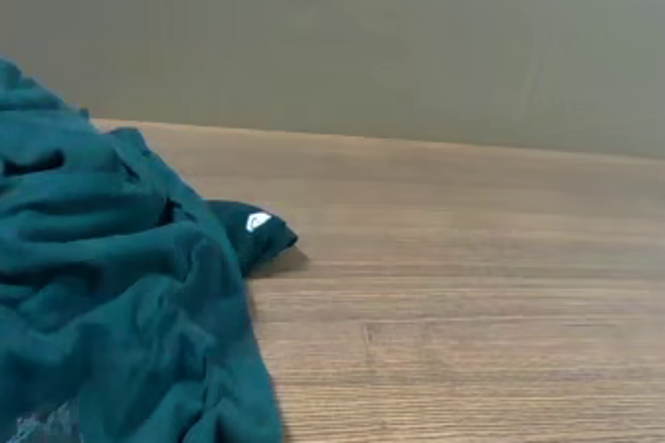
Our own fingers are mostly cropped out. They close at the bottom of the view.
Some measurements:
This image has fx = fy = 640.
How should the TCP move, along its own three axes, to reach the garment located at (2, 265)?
Left 0.172 meters, down 0.074 meters, forward 0.168 meters
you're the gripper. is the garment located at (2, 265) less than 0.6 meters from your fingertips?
Yes
